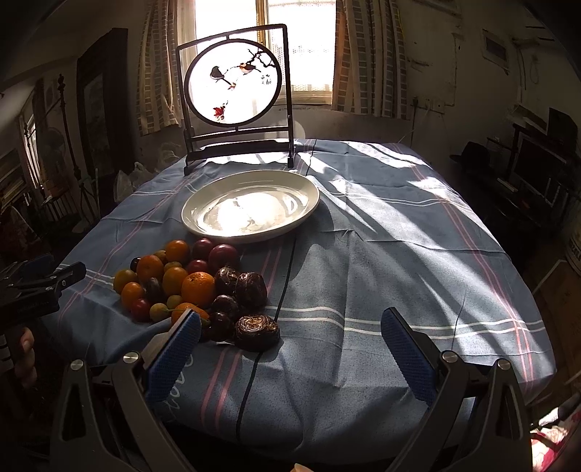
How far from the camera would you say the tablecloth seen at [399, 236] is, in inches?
13.3 inches
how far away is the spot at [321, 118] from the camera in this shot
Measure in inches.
46.0 inches
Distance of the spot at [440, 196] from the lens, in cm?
42.3 centimeters
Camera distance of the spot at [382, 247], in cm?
31.7 centimeters
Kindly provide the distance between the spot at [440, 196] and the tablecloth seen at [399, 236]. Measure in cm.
21.0 centimeters
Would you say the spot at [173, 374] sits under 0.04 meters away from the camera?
No
